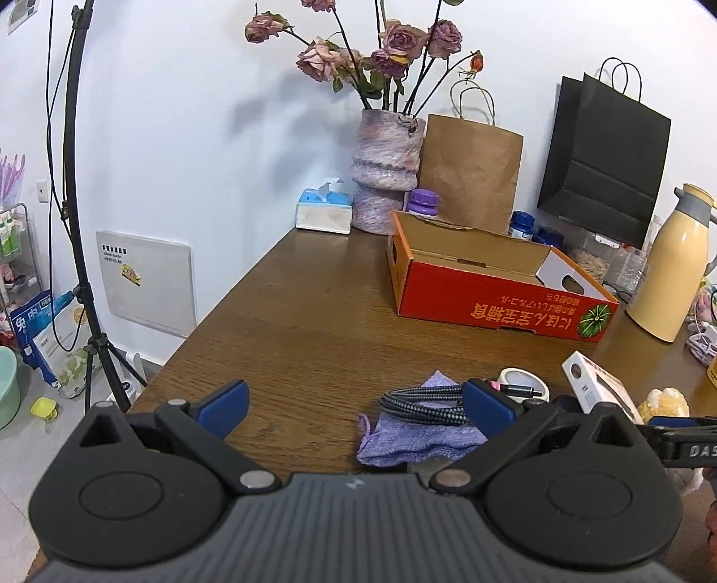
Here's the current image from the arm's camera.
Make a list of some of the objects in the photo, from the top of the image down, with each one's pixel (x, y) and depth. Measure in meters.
- black paper bag: [606, 159], 0.497 m
- flower vase: [385, 167], 0.567 m
- brown paper bag: [472, 167], 0.593 m
- purple-lidded bottle: [424, 202], 0.591 m
- red cardboard box: [440, 271], 0.351 m
- white box: [148, 282], 0.908 m
- white tape roll: [514, 376], 0.275 m
- white box: [591, 384], 0.207 m
- coiled black cable: [435, 419], 0.179 m
- purple cloth: [393, 441], 0.183 m

